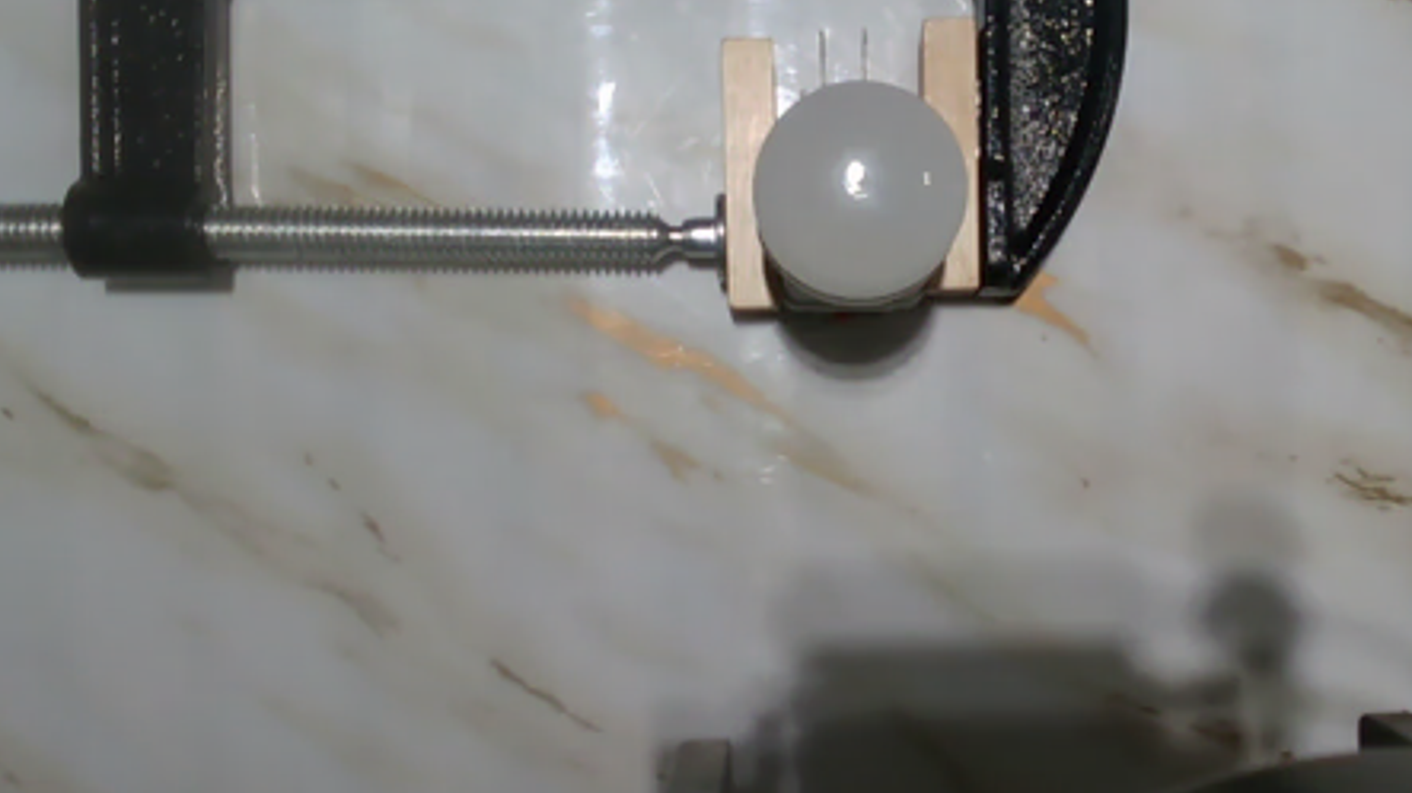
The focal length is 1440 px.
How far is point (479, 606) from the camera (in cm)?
42.7
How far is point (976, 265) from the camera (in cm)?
40.4
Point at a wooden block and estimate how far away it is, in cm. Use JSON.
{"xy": [747, 52], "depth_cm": 40.4}
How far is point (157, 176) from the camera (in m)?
0.406
